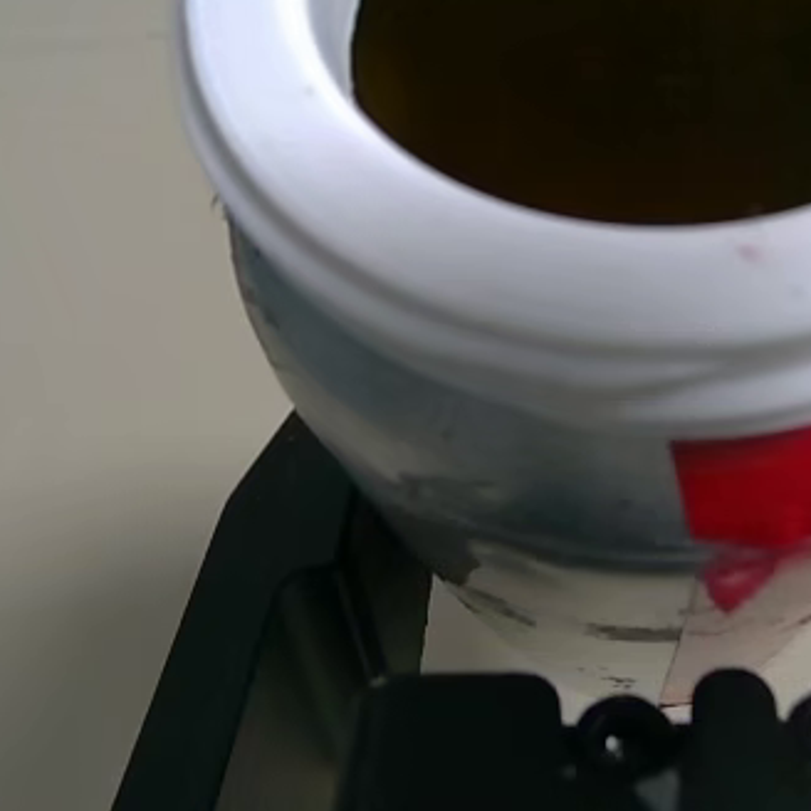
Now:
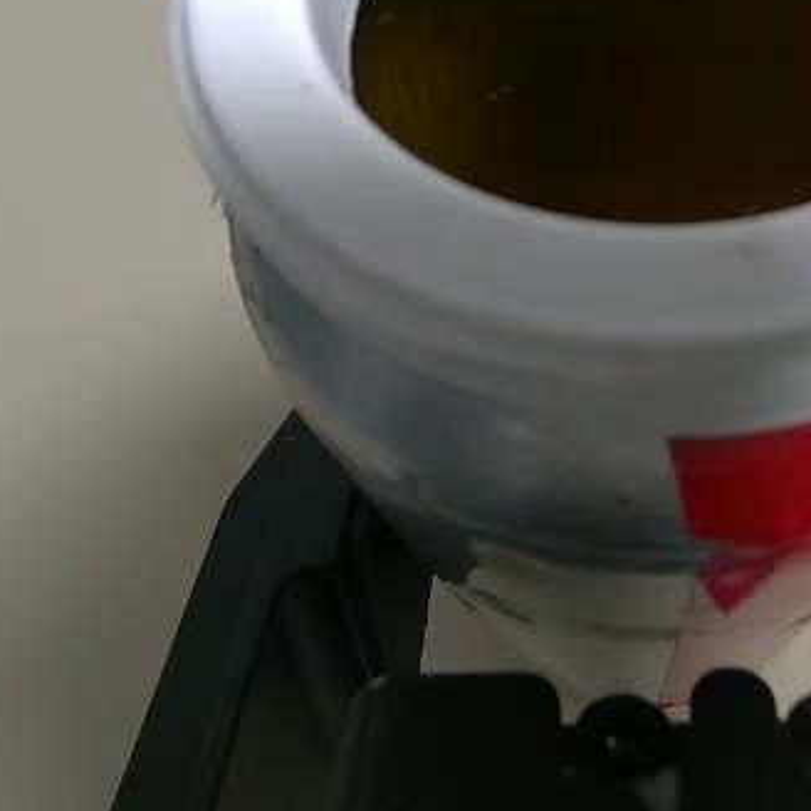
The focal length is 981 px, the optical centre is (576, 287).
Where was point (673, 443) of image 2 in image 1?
on the gripper
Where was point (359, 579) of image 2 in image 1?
on the gripper
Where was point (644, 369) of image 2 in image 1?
moved
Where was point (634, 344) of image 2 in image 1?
moved
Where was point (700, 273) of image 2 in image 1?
moved
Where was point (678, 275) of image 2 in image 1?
moved
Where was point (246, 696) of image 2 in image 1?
on the gripper
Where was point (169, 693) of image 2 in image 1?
on the gripper
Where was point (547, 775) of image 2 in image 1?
on the gripper
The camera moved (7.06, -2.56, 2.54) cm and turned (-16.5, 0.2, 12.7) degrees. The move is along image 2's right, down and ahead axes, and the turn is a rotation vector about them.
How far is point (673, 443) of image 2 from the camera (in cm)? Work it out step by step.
In image 1: it moves with the camera, so can't triangulate
Depth: about 5.4 cm
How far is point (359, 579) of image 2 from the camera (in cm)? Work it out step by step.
In image 1: it moves with the camera, so can't triangulate
Depth: about 8.4 cm
